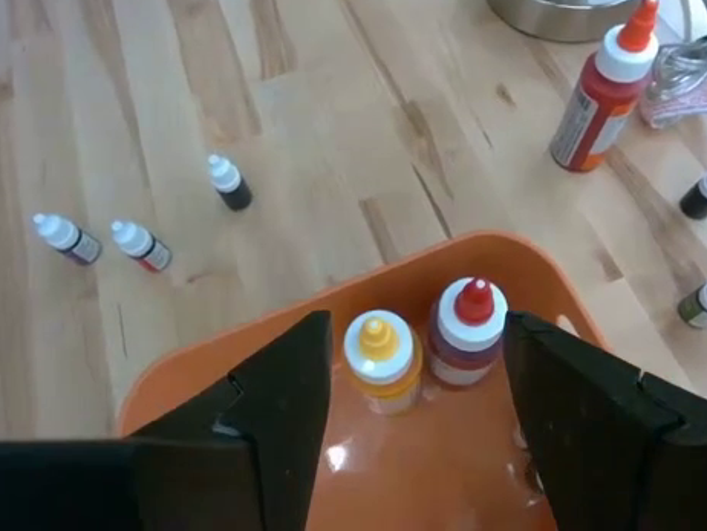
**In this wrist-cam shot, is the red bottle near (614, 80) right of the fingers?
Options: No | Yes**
Yes

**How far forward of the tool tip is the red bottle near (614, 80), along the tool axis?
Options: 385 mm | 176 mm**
176 mm

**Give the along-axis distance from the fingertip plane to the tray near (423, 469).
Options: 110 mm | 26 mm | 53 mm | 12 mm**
110 mm

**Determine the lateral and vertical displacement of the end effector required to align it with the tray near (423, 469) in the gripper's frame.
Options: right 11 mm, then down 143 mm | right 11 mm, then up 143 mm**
right 11 mm, then down 143 mm

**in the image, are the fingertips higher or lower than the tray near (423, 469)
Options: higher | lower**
higher

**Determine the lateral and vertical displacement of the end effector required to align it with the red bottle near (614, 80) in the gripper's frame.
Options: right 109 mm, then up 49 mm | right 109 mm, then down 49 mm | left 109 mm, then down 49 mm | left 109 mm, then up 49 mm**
right 109 mm, then up 49 mm

